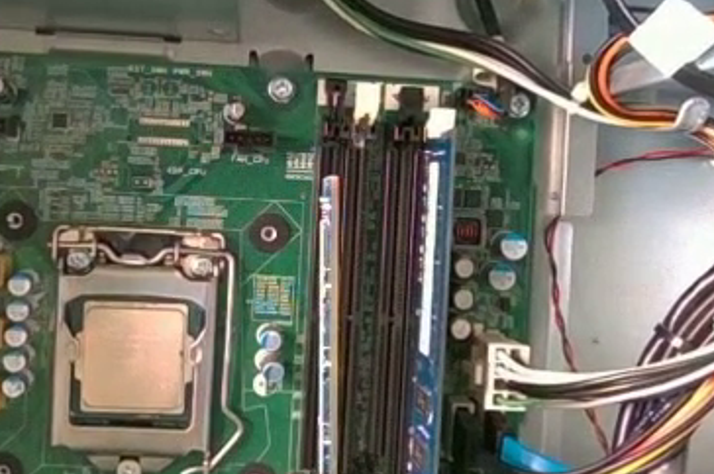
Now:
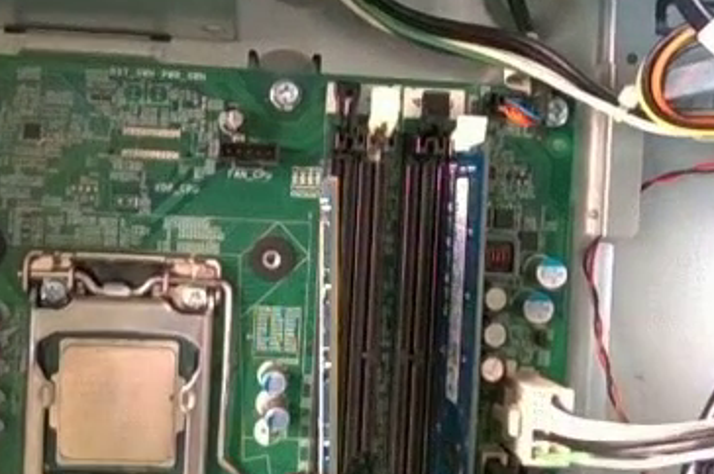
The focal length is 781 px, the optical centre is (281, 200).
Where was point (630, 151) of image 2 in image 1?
[586, 140]
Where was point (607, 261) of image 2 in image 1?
[566, 237]
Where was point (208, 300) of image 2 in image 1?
[214, 269]
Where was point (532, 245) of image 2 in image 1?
[498, 222]
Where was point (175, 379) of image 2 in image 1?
[184, 337]
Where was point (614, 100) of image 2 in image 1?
[568, 95]
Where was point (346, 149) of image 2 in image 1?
[334, 137]
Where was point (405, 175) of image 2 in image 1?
[385, 160]
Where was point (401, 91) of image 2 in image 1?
[382, 86]
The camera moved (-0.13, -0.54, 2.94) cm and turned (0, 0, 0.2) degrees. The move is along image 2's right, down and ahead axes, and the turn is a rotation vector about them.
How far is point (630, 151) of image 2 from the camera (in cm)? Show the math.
In image 1: (586, 140)
Lens distortion: small
With the camera's turn undone = (586, 140) rotated by (0, 0, -0.2) degrees = (586, 139)
Parallax in x = 586 - 630 = -44 px
Pixels from centre = 586 - 281 = 305 px
Depth = (focal length * move right - pixels from centre * move ahead) / parallax = (781 * (-0.13) - 305 * 2.94) / (-44) = (-101.53 - 896.7) / (-44) = -998.23 / (-44) = 22.7 cm
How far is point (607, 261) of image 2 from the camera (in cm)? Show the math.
In image 1: (566, 237)
Lens distortion: small
With the camera's turn undone = (566, 237) rotated by (0, 0, -0.2) degrees = (566, 236)
Parallax in x = 566 - 607 = -41 px
Pixels from centre = 566 - 281 = 285 px
Depth = (focal length * move right - pixels from centre * move ahead) / parallax = (781 * (-0.13) - 285 * 2.94) / (-41) = (-101.53 - 837.9) / (-41) = -939.43 / (-41) = 22.9 cm
